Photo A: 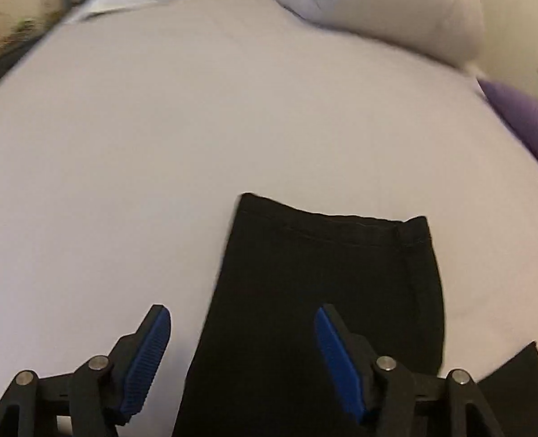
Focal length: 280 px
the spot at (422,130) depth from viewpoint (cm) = 34.9
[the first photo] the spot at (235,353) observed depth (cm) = 15.8
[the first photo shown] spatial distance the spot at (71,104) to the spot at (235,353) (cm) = 41.1
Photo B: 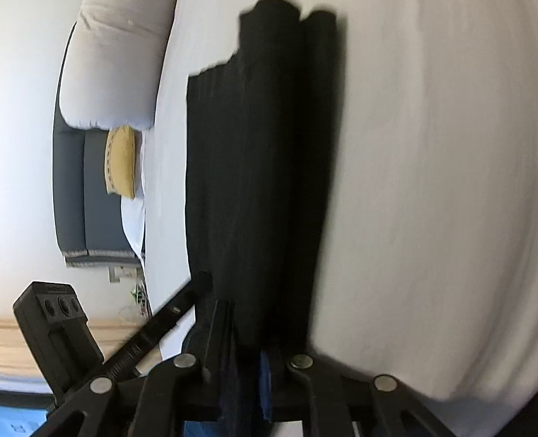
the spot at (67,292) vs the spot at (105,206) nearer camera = spot at (67,292)
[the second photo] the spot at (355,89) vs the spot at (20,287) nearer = spot at (355,89)
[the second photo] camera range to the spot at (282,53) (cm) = 9.0
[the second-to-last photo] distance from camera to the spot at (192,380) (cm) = 14.4
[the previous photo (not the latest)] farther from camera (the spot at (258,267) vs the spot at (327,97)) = spot at (327,97)
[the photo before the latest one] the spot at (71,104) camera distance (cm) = 31.2
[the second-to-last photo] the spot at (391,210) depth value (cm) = 25.0
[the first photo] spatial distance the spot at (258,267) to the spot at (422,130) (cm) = 32.9
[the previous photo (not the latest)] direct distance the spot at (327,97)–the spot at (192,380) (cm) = 36.7
